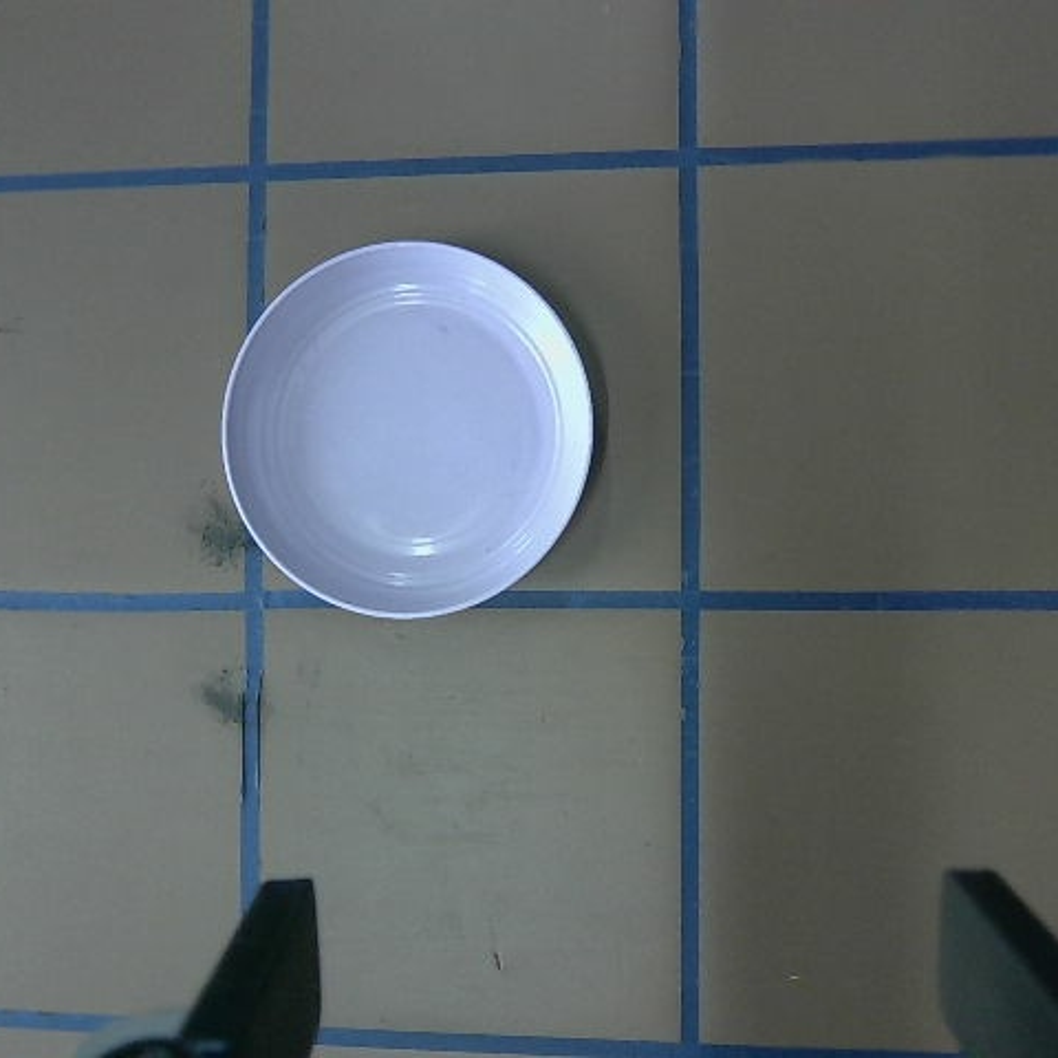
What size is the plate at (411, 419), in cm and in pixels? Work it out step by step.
Real size ≈ 19.5 cm
Edge pixels: (407, 243), (407, 616)
Apparent size = 616 - 243 = 373 px
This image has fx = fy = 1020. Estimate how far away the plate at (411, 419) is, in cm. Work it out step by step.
Depth = focal length * real size / apparent size = 1020 * 19.5 / 373 = 53.3 cm
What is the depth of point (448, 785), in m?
0.546
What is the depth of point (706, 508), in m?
0.538
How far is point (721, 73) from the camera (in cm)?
54.4
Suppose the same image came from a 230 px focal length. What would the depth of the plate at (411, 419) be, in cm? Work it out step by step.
Depth = focal length * real size / apparent size = 230 * 19.5 / 373 = 12.0 cm
